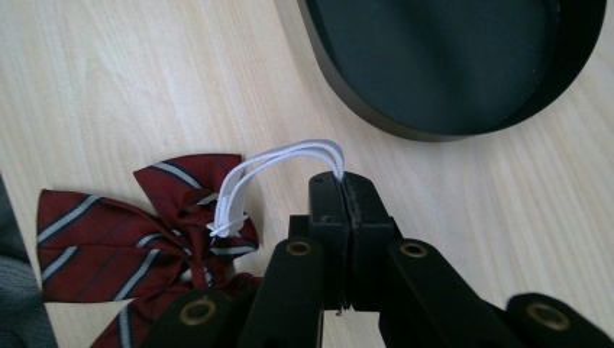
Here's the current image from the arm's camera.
real distance the surface at column 478, row 171 to the surface at column 396, row 181 (centimeters): 5.2
the surface at column 217, row 38 z-depth (centimeters): 18.7
the surface at column 433, row 113 distance from the surface at column 217, row 38 (centimeters): 13.7
